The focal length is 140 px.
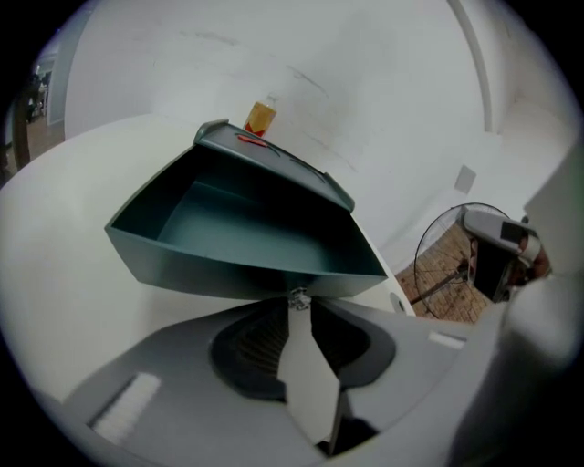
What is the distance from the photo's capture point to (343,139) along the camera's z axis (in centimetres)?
43.8

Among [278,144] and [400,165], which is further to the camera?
[400,165]

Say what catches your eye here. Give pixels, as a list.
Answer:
- small metal knob (297, 297)

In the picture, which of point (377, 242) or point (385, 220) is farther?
point (377, 242)

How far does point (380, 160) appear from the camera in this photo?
0.524 metres

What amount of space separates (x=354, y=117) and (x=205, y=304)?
2.056 ft

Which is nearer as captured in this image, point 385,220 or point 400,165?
point 400,165

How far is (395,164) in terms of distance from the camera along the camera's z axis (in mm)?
545

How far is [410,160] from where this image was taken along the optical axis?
53.8 centimetres

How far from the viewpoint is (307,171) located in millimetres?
250

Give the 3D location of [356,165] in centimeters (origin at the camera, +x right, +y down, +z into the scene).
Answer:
(27.2, -29.0, 52.6)

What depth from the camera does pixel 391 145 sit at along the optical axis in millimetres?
473

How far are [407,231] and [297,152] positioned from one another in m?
1.198

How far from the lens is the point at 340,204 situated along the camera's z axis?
215 millimetres

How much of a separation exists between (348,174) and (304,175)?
44.4cm

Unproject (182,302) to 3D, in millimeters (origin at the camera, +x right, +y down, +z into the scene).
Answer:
(-91, 57, 88)

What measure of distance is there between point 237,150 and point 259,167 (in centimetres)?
3.1

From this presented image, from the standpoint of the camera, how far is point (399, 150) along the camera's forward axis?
49.4 centimetres
